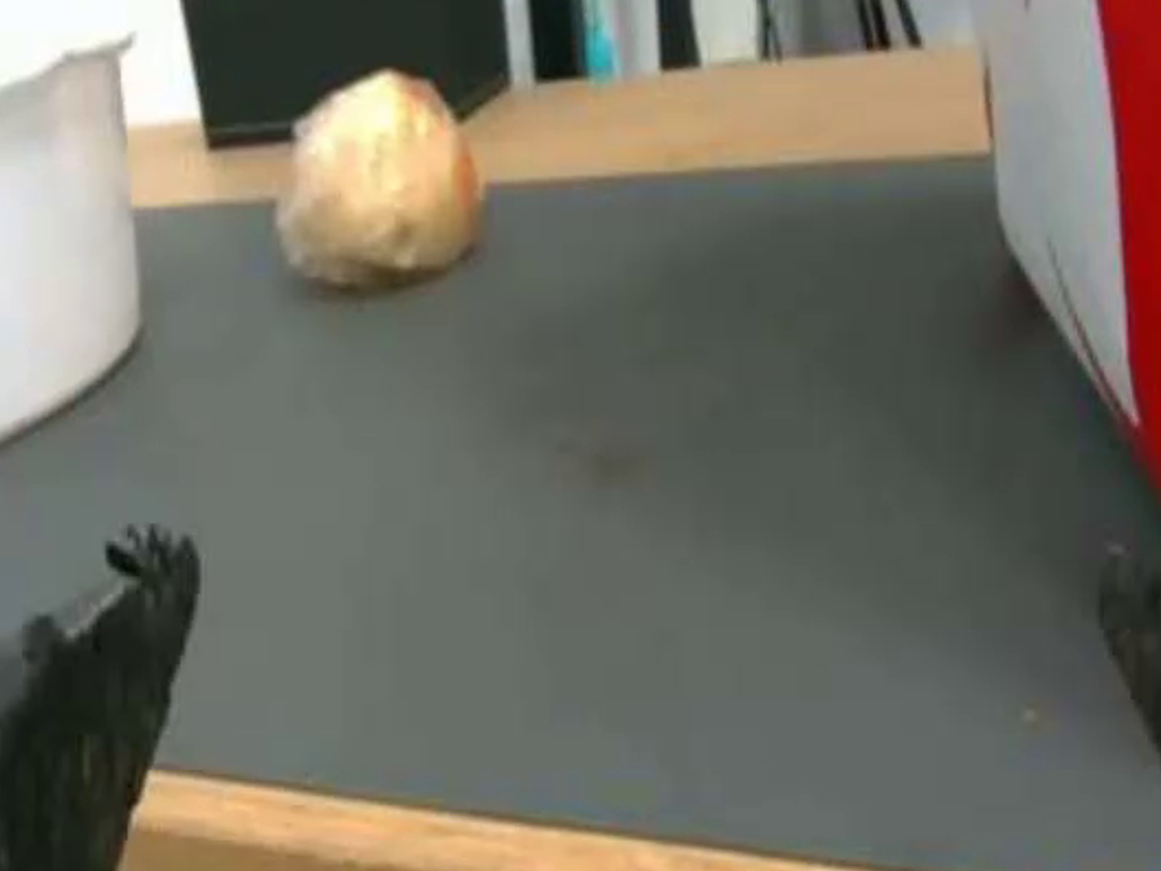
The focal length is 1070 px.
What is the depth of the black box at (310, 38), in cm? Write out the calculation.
Physical span ~ 22.5 cm
Edge pixels: (192, 57), (503, 9)
Span in the image = sqrt((503 - 192)**2 + (57 - 9)**2) = 315 px
Distance from the camera = focal length * physical span / span in the image = 1070 * 22.5 / 315 = 76.4 cm
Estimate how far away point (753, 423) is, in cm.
32.4
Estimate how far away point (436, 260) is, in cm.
46.1
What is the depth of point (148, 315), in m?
0.489
